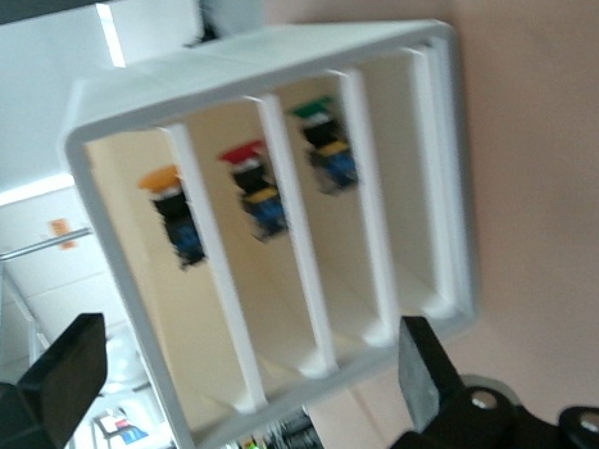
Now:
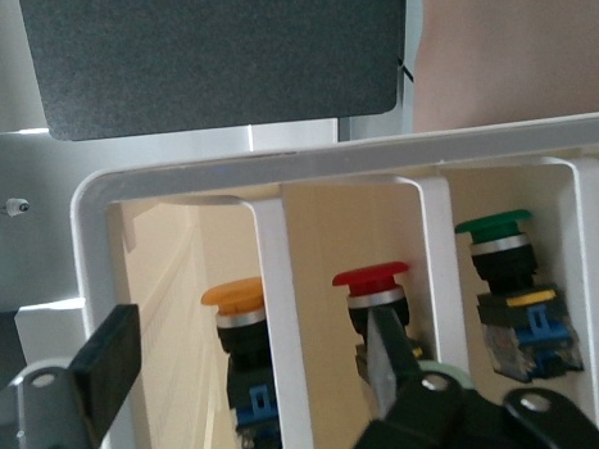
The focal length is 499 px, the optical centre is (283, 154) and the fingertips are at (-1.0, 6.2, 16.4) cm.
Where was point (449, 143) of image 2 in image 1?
[271, 74]
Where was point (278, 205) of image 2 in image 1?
[181, 125]
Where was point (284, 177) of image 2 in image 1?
[181, 109]
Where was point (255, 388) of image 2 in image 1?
[182, 228]
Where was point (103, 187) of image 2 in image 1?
[74, 135]
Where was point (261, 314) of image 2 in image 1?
[179, 188]
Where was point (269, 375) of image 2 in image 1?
[189, 219]
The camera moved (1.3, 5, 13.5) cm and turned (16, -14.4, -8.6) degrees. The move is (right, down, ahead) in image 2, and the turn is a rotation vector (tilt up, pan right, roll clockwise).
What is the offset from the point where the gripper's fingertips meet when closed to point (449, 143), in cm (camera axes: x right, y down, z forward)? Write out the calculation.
In image 1: (271, 74)
Lens distortion: small
With the camera's turn undone = (271, 74) rotated by (-16, 14.4, 8.6) degrees = (400, 223)
Disparity in y = 223 - 143 = 80 px
Pixels from centre = 223 - 154 = 69 px
Depth = (focal length * move down - pixels from centre * move ahead) / disparity = (499 * 5 - 69 * 13.5) / 80 = (2495 - 931.5) / 80 = 1563.5 / 80 = 19.5 cm
Right of the camera = (x - centre x) * depth / focal length = (449 - 283) * 19.5 / 499 = 6.5 cm
Down from the camera = (y - centre y) * depth / focal length = (143 - 154) * 19.5 / 499 = -0.4 cm
Offset = (right, down, depth) - fingertips = (6.5, -0.4, 19.5) - (-1.0, 6.2, 16.4) = (7.5, -6.6, 3.1) cm
Would the fingertips close on that exact spot? no
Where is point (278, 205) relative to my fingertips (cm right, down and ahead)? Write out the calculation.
In image 1: (181, 125)
Lens distortion: small
With the camera's turn undone = (181, 125) rotated by (-16, 14.4, 8.6) degrees = (302, 260)
Disparity in y = 260 - 205 = 55 px
Pixels from centre = 260 - 154 = 106 px
Depth = (focal length * move down - pixels from centre * move ahead) / disparity = (499 * 5 - 106 * 13.5) / 55 = (2495 - 1431) / 55 = 1064 / 55 = 19.3 cm
Right of the camera = (x - centre x) * depth / focal length = (278 - 283) * 19.3 / 499 = -0.2 cm
Down from the camera = (y - centre y) * depth / focal length = (205 - 154) * 19.3 / 499 = 2.0 cm
Offset = (right, down, depth) - fingertips = (-0.2, 2.0, 19.3) - (-1.0, 6.2, 16.4) = (0.8, -4.2, 2.9) cm
Would the fingertips close on that exact spot? no
